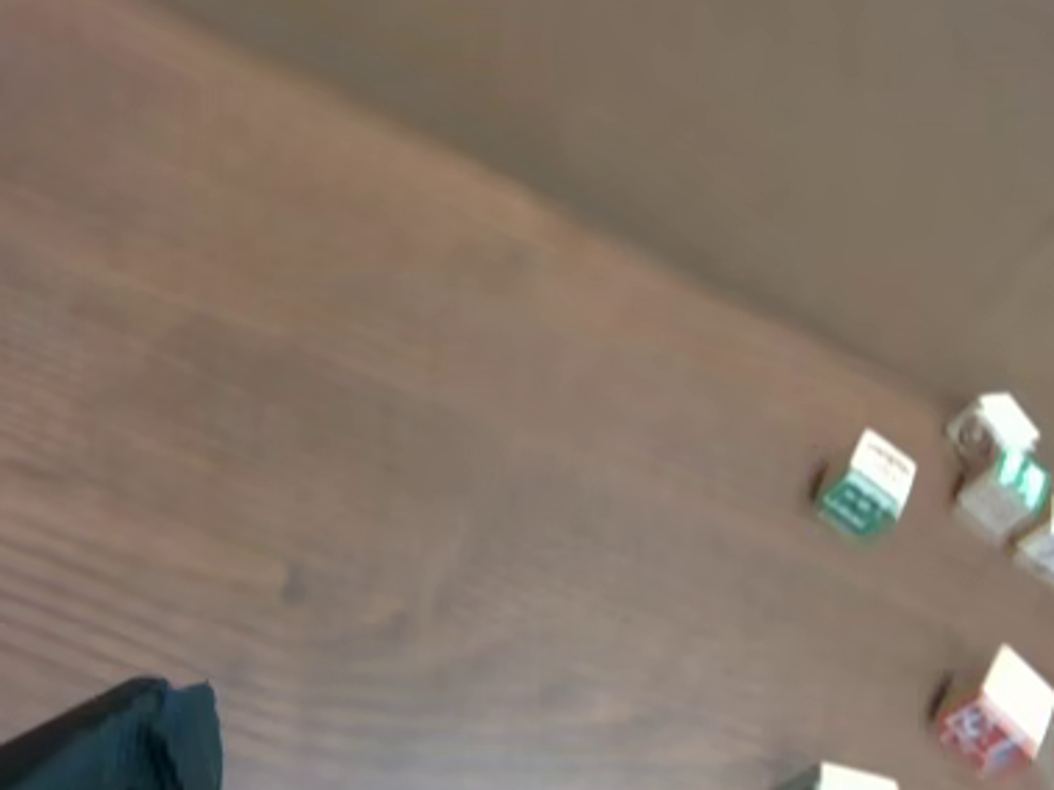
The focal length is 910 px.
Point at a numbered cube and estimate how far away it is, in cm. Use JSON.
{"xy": [996, 713], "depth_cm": 34.3}
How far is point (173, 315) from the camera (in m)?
0.324
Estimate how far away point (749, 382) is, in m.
0.451
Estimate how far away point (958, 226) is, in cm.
45.5
